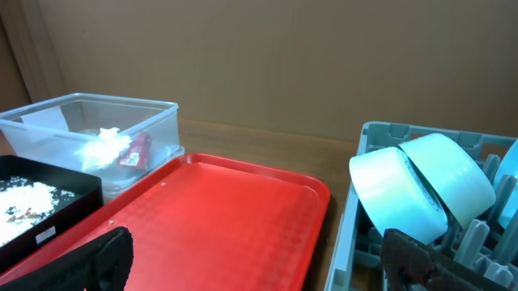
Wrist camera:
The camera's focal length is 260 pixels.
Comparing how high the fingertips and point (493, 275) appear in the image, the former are higher.
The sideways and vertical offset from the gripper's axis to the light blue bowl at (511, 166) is 0.324 m to the right and 0.091 m down.
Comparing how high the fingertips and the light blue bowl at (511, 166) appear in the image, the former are lower.
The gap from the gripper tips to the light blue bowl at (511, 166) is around 0.403 m.
